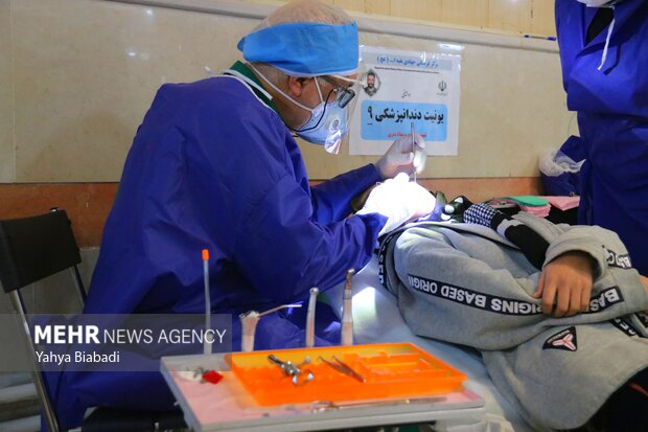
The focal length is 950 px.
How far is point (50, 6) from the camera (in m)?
1.952
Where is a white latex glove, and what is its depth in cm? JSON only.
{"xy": [398, 202], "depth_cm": 187.2}
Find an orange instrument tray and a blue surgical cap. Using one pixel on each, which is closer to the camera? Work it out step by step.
Orange instrument tray: at (338, 385), depth ≈ 122.7 cm
Blue surgical cap: at (304, 48), depth ≈ 175.8 cm
Depths: 122.7 < 175.8
Closer: orange instrument tray
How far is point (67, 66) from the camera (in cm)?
198.4
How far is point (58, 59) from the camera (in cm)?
197.2
